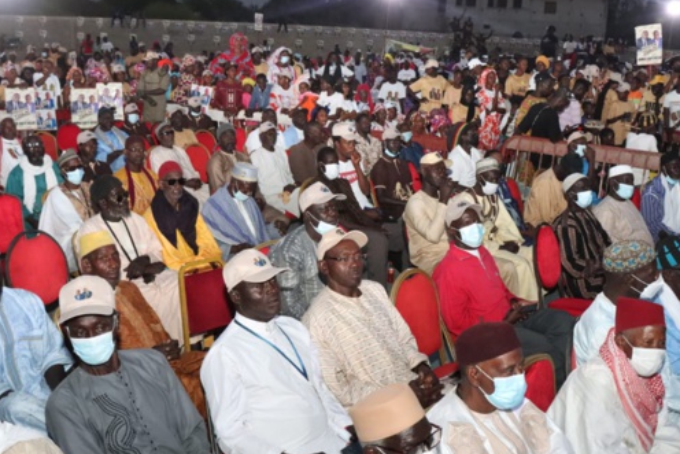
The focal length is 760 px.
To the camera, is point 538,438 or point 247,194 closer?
point 538,438

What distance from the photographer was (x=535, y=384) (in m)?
3.85

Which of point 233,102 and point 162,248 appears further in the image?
point 233,102

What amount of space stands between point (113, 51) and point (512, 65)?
1252cm

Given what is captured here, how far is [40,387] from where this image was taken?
430 centimetres

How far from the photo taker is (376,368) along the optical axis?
4302 millimetres

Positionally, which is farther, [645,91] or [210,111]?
[645,91]

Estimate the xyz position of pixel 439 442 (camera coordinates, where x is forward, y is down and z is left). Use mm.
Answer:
(2737, 778, -359)

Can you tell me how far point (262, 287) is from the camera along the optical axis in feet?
12.8

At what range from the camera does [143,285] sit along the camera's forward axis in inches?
229

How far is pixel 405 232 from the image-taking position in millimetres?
7171

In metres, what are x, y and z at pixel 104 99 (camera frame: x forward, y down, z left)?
(11.37, -1.90, 3.50)

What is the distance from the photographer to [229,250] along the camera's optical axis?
7.14 meters

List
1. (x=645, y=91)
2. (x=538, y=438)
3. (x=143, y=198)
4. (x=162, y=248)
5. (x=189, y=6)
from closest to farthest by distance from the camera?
(x=538, y=438) → (x=162, y=248) → (x=143, y=198) → (x=645, y=91) → (x=189, y=6)

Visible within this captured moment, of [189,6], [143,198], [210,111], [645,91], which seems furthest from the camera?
[189,6]

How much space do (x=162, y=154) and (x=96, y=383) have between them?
21.0 ft

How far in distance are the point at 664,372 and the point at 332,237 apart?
6.35ft

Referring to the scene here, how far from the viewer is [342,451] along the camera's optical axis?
12.6 feet

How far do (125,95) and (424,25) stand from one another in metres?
42.8

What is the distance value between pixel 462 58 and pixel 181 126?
18.0 m

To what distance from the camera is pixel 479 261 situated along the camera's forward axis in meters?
5.38

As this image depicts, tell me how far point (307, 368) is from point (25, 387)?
5.33 ft

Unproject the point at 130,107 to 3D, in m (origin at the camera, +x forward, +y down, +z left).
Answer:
(12.25, -1.91, 3.35)
